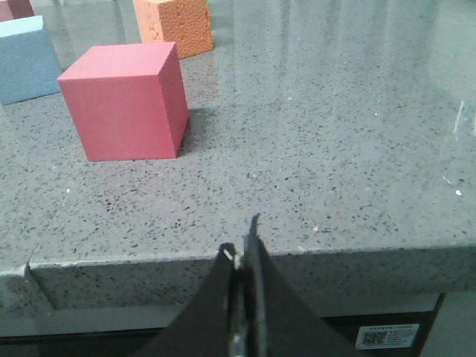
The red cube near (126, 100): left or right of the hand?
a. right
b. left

b.

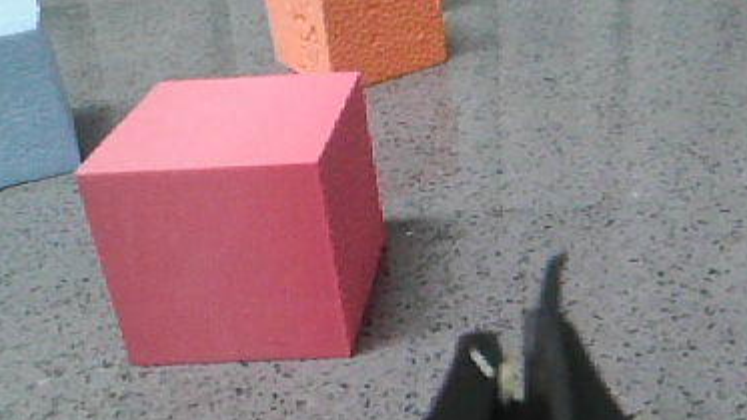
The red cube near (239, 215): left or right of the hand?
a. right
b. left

b.

